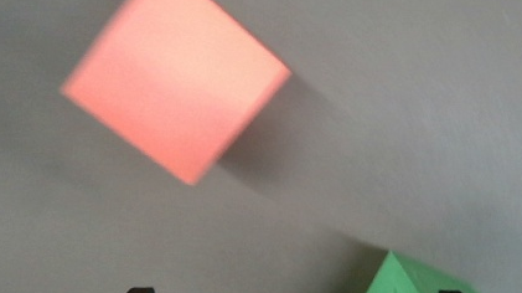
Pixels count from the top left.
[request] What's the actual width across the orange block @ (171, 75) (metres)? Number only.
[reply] 0.062
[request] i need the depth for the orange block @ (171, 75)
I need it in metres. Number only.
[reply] 0.180
